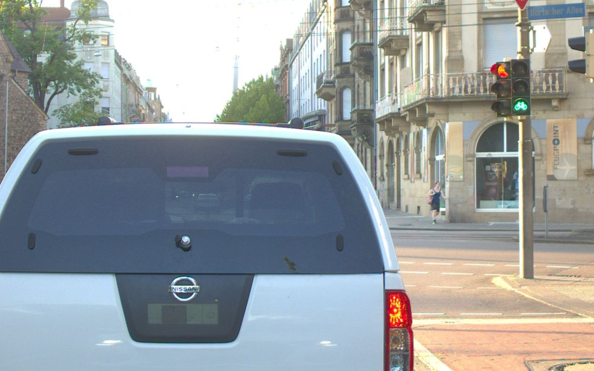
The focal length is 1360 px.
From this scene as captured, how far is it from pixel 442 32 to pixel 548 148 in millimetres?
8501

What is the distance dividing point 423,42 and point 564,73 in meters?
13.5

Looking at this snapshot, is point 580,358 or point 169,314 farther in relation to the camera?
point 580,358

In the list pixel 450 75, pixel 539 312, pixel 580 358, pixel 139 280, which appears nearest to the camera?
pixel 139 280

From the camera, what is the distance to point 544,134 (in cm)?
5042

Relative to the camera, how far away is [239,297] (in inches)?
197

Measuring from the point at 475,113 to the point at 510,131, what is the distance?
440 inches

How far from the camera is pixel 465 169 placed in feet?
169

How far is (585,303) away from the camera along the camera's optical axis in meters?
15.8

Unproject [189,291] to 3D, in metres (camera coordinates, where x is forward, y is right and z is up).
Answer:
(5.05, -0.40, -0.39)

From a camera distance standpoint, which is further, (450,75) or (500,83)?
(450,75)

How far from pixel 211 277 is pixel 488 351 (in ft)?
23.5

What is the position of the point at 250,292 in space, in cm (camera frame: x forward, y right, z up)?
(505, -17, -40)

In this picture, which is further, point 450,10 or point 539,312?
point 450,10

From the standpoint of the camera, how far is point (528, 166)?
204ft

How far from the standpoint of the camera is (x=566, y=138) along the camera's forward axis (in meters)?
50.1

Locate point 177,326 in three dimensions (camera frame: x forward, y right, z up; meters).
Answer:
(5.03, -0.44, -0.52)

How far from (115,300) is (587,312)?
1057 centimetres

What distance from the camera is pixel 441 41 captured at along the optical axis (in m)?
56.6

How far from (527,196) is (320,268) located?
4676cm

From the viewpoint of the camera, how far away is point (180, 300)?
4.81m

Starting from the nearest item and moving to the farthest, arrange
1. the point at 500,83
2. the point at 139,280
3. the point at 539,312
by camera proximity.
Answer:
the point at 139,280
the point at 539,312
the point at 500,83

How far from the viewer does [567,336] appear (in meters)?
12.9
